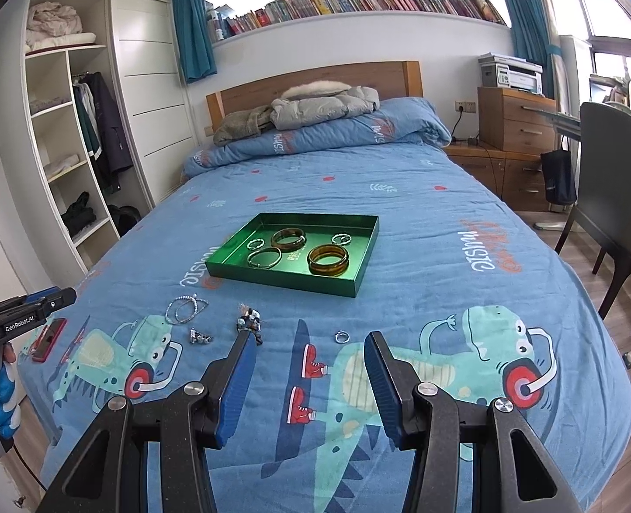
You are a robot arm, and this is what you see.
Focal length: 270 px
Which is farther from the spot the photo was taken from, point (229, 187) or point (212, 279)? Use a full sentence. Comparing point (212, 279) and point (229, 187), the more distant object is point (229, 187).
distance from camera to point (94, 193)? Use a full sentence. The distance from the camera to point (94, 193) is 44.4 inches.
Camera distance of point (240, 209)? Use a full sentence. Point (240, 209) is at a depth of 31.6 inches.
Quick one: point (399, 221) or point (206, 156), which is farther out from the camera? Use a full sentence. In terms of distance to the camera, between point (206, 156) and point (399, 221) the larger belongs to point (206, 156).
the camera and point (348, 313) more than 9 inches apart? yep
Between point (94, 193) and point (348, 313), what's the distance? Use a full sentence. The vector from point (94, 193) to point (348, 313) has a length of 62.0 inches.
